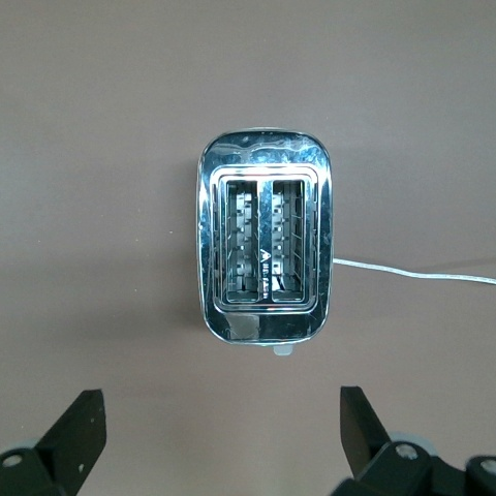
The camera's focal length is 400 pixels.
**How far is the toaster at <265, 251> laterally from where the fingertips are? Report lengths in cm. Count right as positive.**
3.1

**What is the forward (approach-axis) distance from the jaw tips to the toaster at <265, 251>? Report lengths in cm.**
30.1

